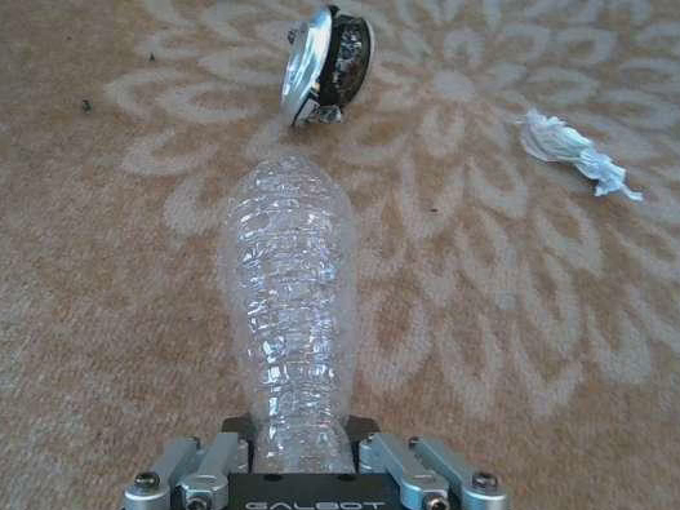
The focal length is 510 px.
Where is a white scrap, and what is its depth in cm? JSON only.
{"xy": [569, 147], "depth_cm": 31.6}
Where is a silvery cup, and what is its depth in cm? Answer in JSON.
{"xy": [324, 58], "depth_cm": 26.8}
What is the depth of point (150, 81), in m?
0.324
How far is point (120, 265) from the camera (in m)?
0.266
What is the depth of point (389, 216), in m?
0.297
